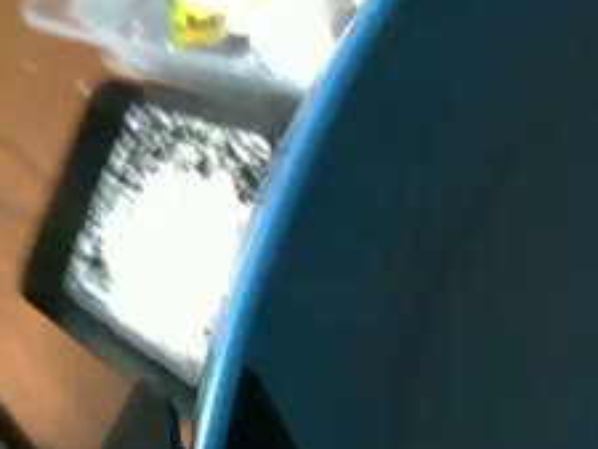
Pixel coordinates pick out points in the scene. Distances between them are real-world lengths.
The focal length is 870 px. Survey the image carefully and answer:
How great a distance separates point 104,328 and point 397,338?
1.779 ft

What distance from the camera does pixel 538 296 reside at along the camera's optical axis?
0.456 feet

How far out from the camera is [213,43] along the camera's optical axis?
61.9 centimetres

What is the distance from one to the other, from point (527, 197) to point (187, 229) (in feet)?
1.583

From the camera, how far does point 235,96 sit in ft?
1.997

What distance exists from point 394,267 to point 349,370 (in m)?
0.016

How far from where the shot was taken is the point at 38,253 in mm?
696

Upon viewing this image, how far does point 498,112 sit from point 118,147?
597mm

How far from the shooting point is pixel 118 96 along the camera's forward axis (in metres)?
0.697

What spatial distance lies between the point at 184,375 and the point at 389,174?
465 millimetres

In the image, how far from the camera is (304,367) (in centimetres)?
11.6

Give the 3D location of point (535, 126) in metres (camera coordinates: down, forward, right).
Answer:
(-0.015, 0.134, 0.035)

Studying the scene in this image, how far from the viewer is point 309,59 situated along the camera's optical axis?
20.39 inches

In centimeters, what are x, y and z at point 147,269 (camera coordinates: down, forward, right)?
(3.3, 62.5, -11.1)

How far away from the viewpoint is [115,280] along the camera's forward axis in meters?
0.650

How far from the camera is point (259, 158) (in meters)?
0.573

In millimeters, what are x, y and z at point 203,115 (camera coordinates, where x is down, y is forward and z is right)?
(-80, 628, -71)
